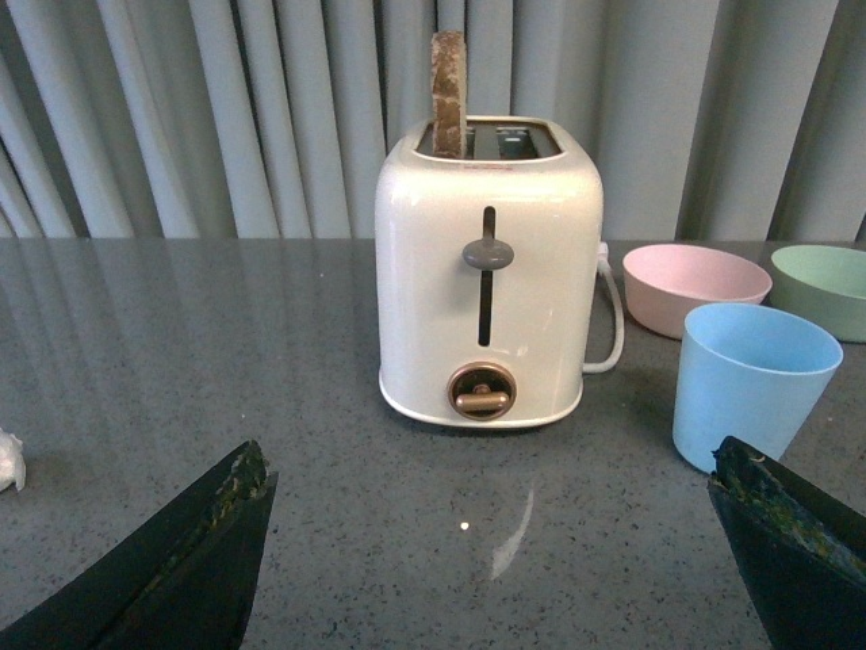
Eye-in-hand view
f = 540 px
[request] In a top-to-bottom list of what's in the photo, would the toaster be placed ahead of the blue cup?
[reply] yes
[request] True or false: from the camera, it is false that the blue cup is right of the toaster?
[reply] false
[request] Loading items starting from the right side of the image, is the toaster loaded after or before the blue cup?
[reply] after
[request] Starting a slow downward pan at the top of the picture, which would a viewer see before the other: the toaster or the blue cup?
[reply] the toaster
